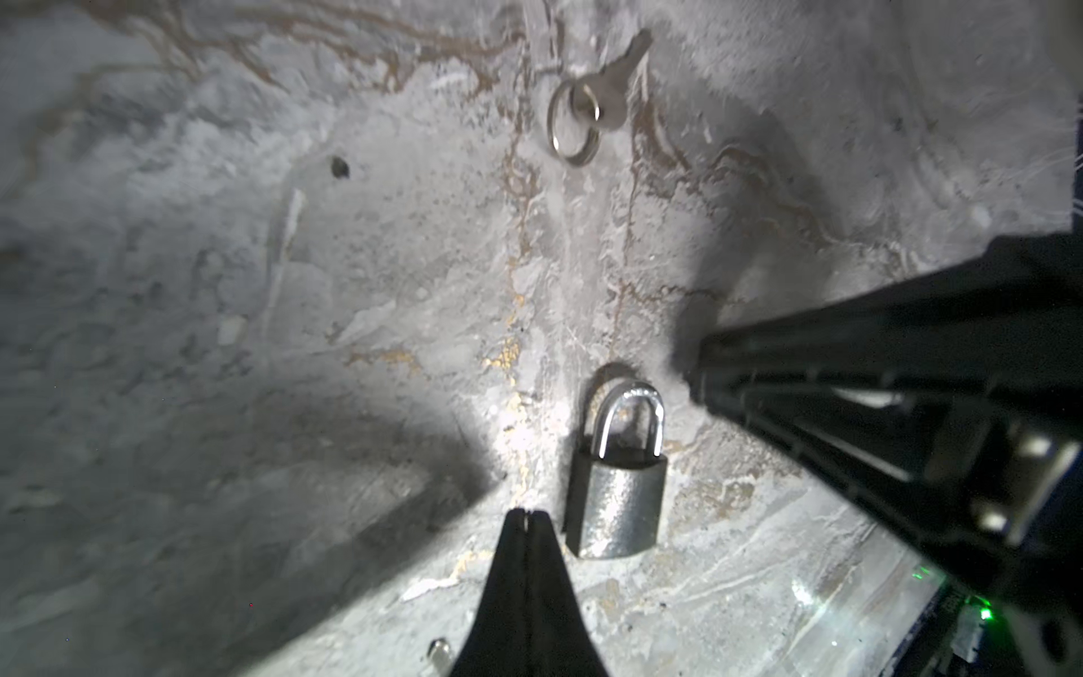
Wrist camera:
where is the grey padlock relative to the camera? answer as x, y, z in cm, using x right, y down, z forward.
(2.5, 4.9, 11.5)
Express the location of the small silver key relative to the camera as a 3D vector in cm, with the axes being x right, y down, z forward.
(2.0, -6.3, 11.3)
